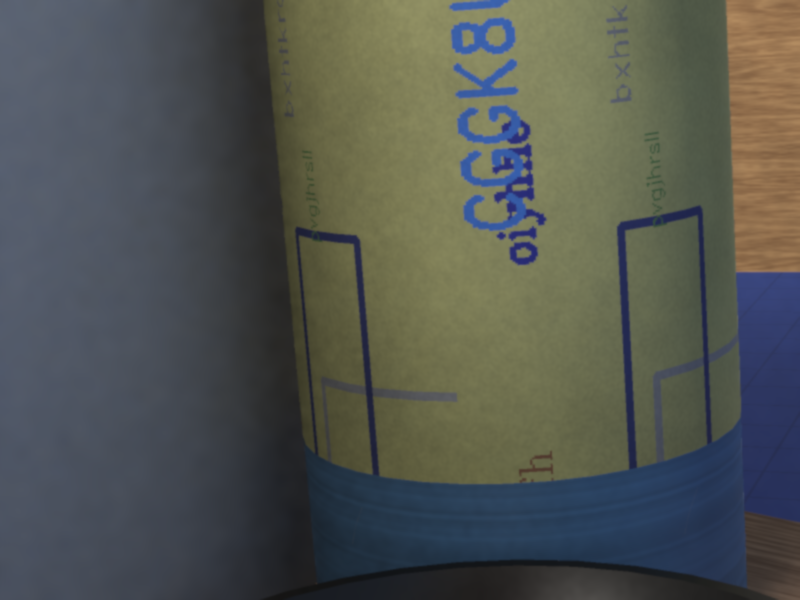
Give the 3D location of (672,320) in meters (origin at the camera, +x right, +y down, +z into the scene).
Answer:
(0.049, 0.004, 0.298)

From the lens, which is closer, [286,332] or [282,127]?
[282,127]

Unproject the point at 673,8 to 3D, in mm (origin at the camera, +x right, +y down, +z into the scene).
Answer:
(47, -51, 289)

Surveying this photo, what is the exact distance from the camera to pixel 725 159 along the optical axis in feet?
1.01

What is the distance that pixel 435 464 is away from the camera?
29.8 centimetres

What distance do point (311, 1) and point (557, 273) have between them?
0.06m

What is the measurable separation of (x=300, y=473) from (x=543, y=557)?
3.01 inches

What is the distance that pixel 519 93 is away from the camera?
281 millimetres

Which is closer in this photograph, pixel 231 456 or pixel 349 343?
pixel 349 343

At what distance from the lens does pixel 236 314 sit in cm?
32.8

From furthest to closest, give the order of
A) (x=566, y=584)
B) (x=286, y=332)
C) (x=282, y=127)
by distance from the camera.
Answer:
(x=286, y=332), (x=282, y=127), (x=566, y=584)

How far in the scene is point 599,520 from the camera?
0.975 feet

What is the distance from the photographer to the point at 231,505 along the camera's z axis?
0.33m

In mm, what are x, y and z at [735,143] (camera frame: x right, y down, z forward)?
(296, -138, 1468)

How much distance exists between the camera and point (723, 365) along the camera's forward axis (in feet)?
1.02

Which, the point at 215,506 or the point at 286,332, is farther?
the point at 286,332

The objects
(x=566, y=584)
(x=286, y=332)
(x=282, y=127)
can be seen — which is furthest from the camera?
(x=286, y=332)

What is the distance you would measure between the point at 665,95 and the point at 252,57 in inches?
3.51

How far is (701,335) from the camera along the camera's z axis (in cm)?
30.4

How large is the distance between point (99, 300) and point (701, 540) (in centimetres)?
11.9

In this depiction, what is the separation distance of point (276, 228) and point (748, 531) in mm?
128

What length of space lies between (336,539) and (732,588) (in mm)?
81

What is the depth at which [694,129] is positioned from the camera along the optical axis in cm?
29.7
